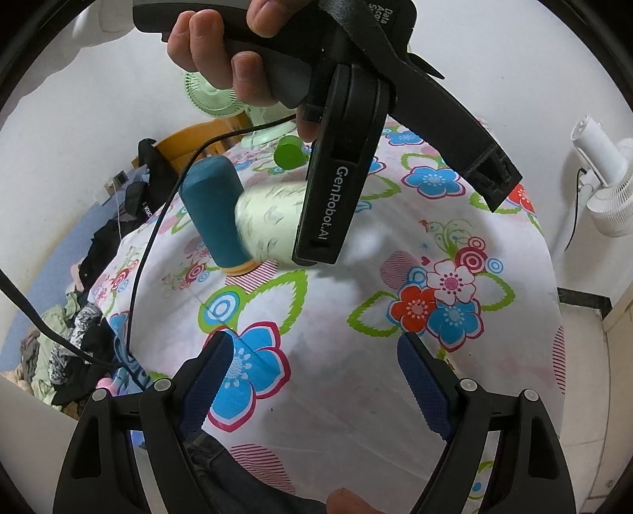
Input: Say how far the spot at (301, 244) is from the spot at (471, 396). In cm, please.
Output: 9.5 centimeters
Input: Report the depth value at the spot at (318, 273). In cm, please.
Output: 20.9 centimeters
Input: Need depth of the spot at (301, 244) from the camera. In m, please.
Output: 0.112 meters
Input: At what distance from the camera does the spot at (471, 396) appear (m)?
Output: 0.061 meters
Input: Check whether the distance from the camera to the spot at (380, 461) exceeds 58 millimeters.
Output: Yes
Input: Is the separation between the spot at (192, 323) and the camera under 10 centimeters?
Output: No
